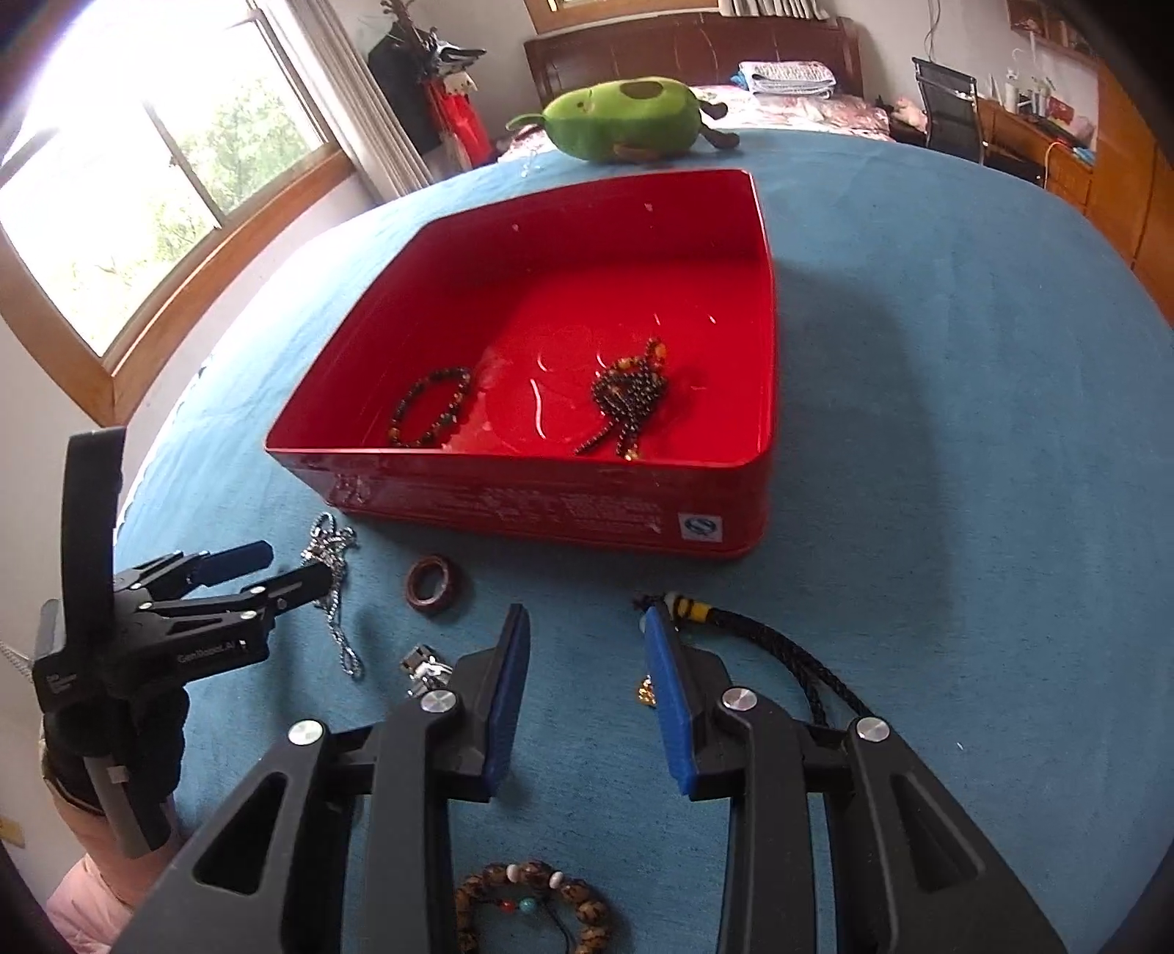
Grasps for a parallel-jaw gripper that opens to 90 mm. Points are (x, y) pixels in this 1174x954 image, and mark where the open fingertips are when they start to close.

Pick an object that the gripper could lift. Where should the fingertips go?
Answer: [[395, 546], [453, 440]]

